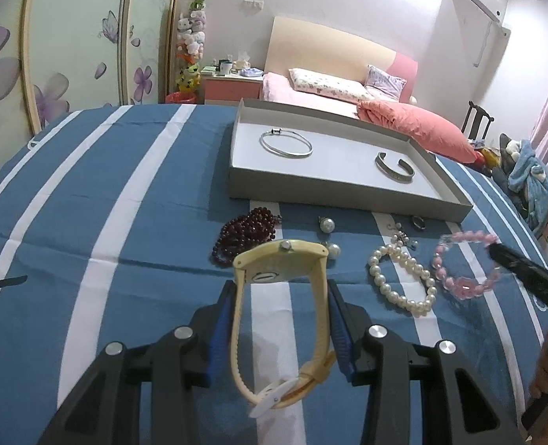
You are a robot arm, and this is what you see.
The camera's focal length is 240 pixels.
<question>How far into the scene is the point at 144,255, counting from the camera?</question>
<answer>16.1 cm</answer>
<question>How far does the camera sit from the striped cloth at pixel 86,247?</question>
<answer>15.2 cm</answer>
<question>Which is further off, the point at 319,372 or the point at 220,272?</question>
<answer>the point at 220,272</answer>
<question>What distance is the open metal cuff at pixel 395,167 from the camera at?</question>
<answer>33.6 cm</answer>
<question>How far into the scene is the point at 393,271, counting from the camera?</question>
<answer>19.2 cm</answer>
<question>What's the camera's distance to the point at 363,45?</question>
<answer>159.2 cm</answer>
